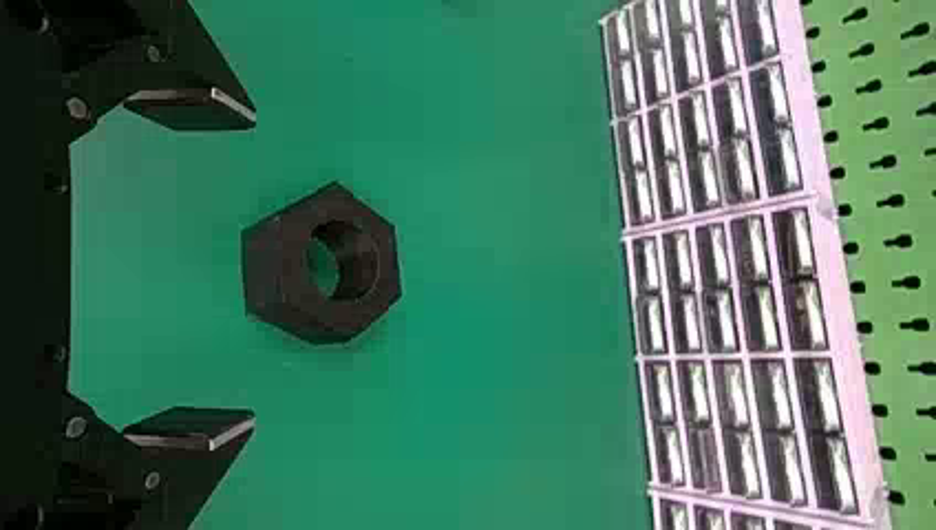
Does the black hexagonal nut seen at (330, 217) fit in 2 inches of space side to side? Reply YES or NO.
NO

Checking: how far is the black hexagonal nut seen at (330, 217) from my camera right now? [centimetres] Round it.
29 centimetres

